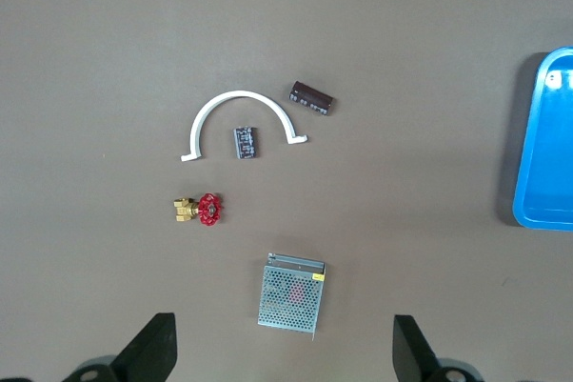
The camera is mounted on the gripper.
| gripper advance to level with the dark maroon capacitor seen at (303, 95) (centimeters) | 40.0 |
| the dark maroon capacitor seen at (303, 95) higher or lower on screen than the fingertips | higher |
